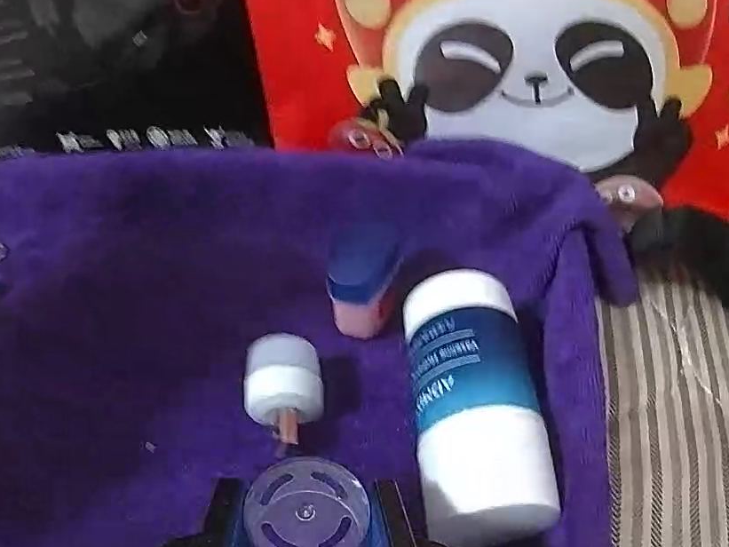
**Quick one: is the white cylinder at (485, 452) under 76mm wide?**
Yes

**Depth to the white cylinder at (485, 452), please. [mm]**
Approximately 125mm

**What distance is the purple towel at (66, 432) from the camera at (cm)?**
Approximately 18.1cm

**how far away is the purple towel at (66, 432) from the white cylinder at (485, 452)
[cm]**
Approximately 14.1cm

